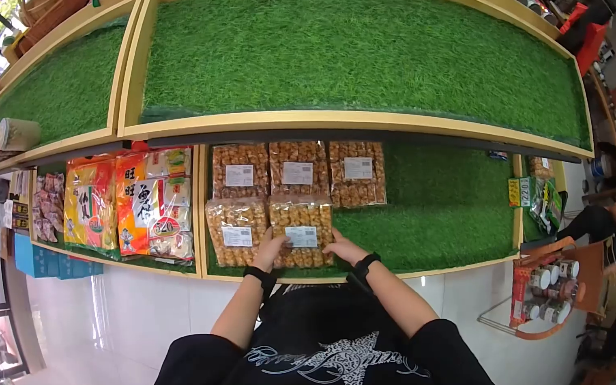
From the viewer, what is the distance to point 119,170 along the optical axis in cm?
68.1

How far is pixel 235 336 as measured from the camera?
1.153 feet

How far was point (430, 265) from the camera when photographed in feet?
2.34

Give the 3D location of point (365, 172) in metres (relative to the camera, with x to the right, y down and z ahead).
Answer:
(0.164, -0.055, 0.693)

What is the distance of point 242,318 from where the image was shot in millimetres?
381

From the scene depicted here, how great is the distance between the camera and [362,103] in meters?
0.37

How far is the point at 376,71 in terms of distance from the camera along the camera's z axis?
0.37 meters

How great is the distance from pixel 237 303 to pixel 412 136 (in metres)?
0.68

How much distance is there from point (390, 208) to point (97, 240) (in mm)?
1073

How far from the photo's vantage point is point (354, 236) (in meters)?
0.75

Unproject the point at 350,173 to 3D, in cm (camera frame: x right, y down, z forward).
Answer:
(11.9, -5.4, 68.6)

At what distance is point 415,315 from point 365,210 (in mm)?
435

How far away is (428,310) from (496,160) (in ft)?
2.37

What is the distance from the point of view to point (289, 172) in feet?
2.21

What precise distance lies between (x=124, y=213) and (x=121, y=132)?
49.8 centimetres

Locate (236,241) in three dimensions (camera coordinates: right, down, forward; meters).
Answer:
(-0.195, 0.134, 0.656)

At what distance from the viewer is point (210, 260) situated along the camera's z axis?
718 millimetres
